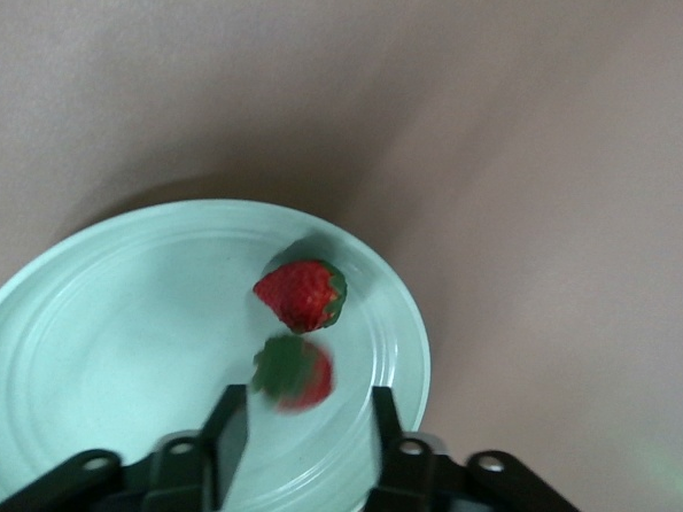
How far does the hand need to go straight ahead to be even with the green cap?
Approximately 2.2 centimetres.
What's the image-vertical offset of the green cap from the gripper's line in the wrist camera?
4.1 centimetres up.
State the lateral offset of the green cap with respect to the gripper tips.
1.0 centimetres to the right.
